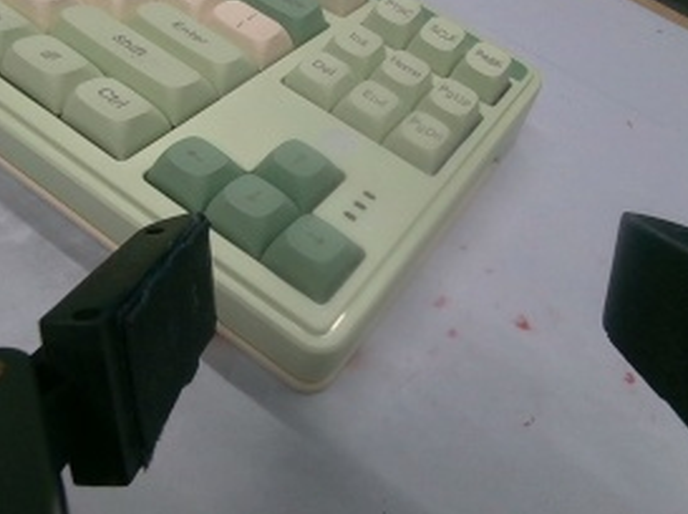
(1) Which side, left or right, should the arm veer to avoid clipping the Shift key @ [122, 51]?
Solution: right
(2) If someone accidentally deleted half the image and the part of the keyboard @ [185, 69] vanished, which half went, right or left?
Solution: left
